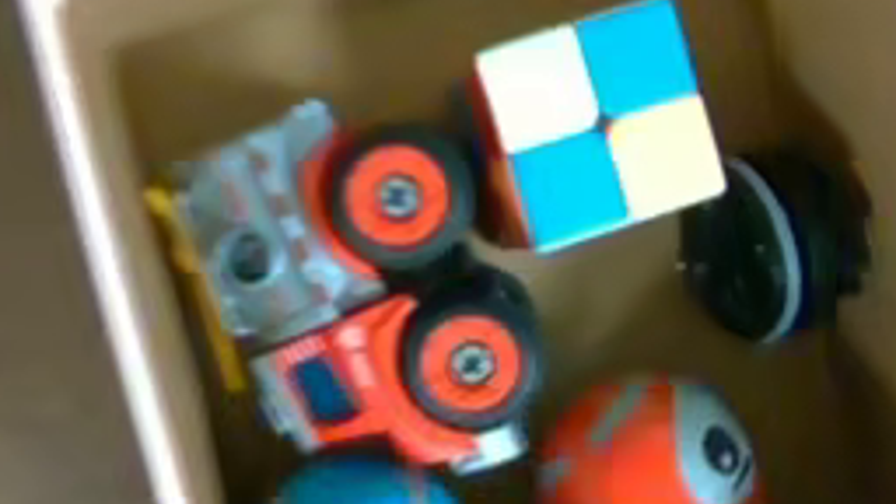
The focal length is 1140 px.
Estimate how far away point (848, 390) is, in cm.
32.8
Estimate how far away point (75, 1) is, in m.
0.235
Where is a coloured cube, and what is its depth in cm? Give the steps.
Position in the image: (663, 138)
Edges: (616, 173), (712, 141)
Size in pixels = sqrt((712 - 616)**2 + (173 - 141)**2) = 101 px
Real size ~ 2.5 cm
Distance from the camera = focal length * real size / size in pixels = 1140 * 2.5 / 101 = 28.2 cm
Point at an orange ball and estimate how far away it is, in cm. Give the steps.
Position in the image: (649, 477)
Edges: (540, 490), (761, 490)
Size in pixels = 761 - 540 = 221 px
Real size ~ 5.5 cm
Distance from the camera = focal length * real size / size in pixels = 1140 * 5.5 / 221 = 28.4 cm
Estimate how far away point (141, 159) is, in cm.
32.1
